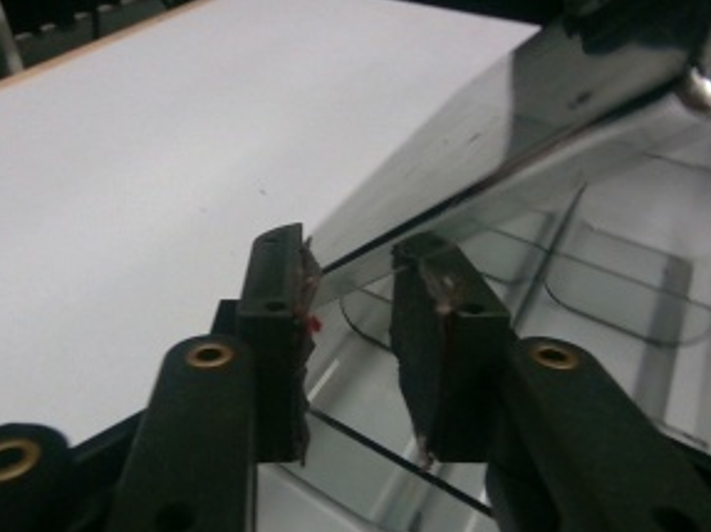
(1) How far does the camera sit from the spot at <692, 258>? No need to be exact.
Solution: 25 cm
(2) How far does the camera sit from the spot at <367, 498>? No need to be exact.
Solution: 16 cm
(3) How far does the camera sit from the open box located at <640, 285>? No need to be exact.
Solution: 24 cm
(4) How far does the camera sit from the spot at <313, 191>? No need to be exact.
Solution: 28 cm
